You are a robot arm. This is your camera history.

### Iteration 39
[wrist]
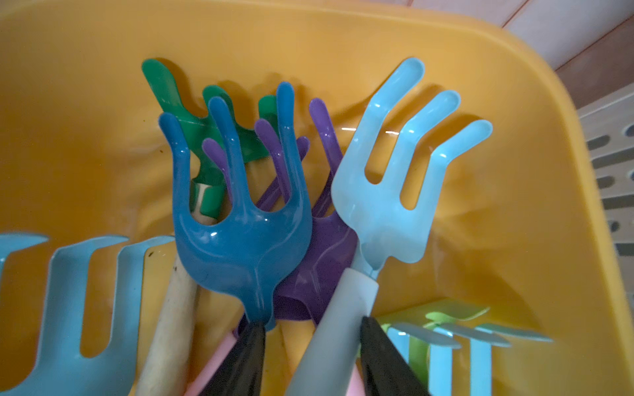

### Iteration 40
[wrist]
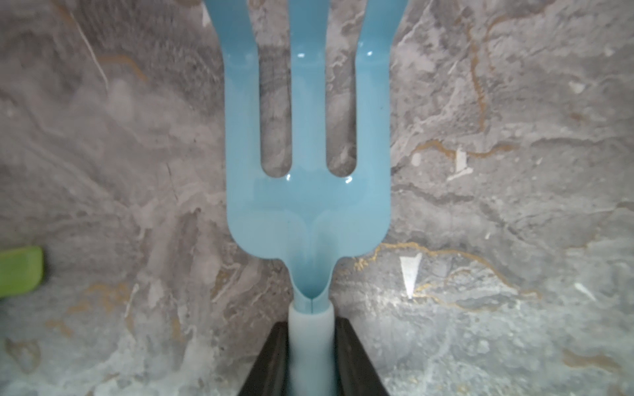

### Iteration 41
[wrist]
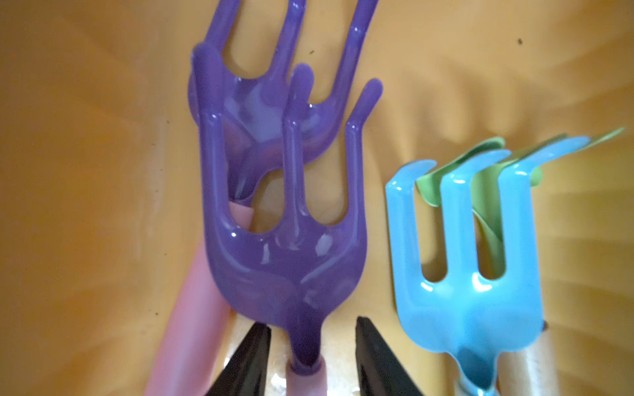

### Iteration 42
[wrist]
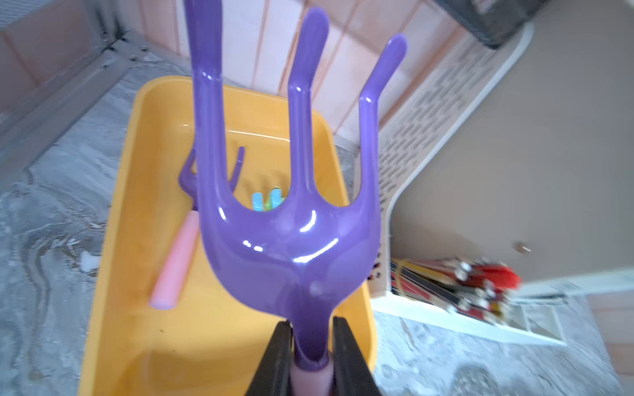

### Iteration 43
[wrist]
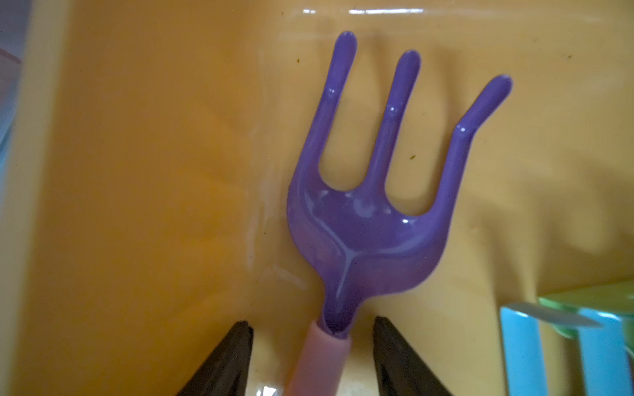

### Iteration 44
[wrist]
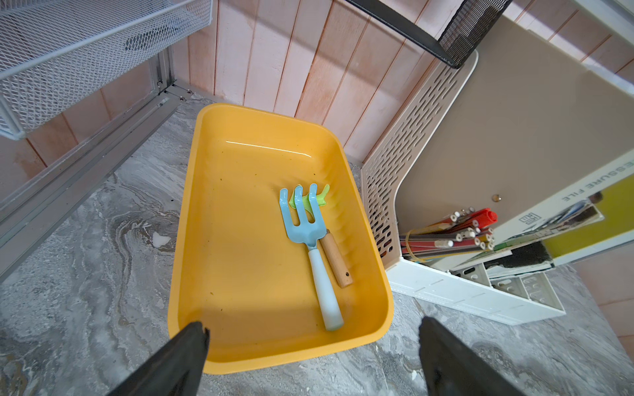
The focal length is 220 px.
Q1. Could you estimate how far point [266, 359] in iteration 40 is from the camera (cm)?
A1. 7 centimeters

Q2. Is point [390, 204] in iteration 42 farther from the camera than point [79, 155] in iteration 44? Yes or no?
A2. no

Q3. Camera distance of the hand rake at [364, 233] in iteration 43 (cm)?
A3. 10 centimeters

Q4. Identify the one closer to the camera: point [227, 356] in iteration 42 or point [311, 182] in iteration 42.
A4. point [311, 182] in iteration 42

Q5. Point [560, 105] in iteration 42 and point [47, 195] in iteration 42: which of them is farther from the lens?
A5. point [47, 195] in iteration 42

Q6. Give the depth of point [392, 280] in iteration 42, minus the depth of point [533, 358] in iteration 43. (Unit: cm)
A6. 16 centimeters

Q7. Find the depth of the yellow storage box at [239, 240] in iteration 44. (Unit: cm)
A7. 32 centimeters

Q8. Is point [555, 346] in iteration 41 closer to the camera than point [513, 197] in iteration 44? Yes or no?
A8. yes

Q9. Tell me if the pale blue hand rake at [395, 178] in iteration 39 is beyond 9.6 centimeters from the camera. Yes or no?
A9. yes

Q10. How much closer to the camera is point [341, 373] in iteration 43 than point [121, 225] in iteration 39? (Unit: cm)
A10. 4 centimeters

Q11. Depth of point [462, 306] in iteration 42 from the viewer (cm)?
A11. 17 centimeters

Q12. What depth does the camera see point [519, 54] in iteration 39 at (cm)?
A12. 9 centimeters

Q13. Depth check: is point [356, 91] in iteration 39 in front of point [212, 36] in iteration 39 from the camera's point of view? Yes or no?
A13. no

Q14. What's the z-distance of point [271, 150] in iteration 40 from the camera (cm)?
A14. 9 centimeters

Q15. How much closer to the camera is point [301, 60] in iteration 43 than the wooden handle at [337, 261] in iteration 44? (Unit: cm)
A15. 23 centimeters

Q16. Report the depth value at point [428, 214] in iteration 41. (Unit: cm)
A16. 12 centimeters

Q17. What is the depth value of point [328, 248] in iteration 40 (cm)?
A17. 9 centimeters

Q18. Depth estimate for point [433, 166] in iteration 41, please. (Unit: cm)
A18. 11 centimeters

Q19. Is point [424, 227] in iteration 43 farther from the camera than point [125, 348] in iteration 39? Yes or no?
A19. no

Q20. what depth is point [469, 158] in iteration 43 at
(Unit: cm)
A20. 10 centimeters

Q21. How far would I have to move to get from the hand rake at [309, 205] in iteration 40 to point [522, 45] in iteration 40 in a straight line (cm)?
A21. 11 centimeters

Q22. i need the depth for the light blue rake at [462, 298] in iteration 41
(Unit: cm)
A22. 11 centimeters

